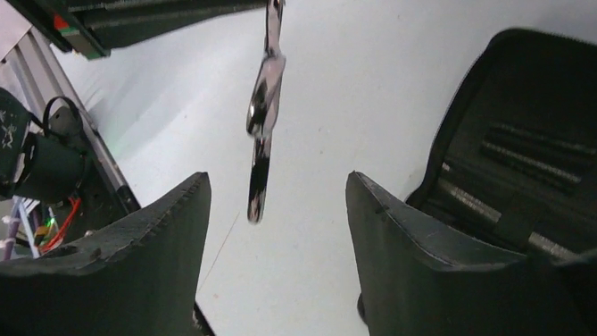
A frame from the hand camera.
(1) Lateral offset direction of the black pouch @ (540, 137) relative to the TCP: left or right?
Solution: Right.
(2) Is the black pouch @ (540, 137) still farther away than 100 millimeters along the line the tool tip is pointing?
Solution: No.
